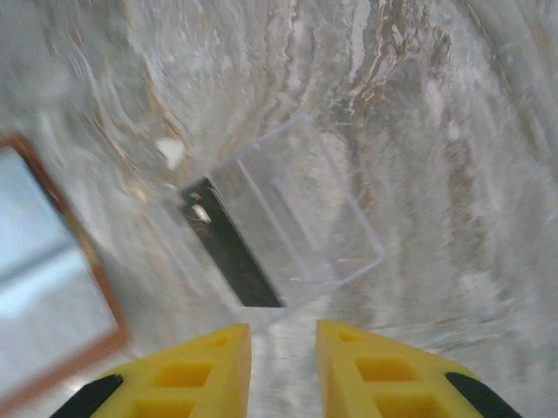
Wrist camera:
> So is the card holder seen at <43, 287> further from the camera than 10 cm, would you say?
yes
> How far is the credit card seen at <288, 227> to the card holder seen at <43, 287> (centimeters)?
16.7 cm
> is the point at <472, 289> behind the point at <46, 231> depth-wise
yes
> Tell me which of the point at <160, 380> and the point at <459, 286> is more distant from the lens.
the point at <459, 286>
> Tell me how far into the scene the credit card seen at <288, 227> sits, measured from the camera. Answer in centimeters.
26.1 cm
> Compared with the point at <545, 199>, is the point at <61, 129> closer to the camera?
yes
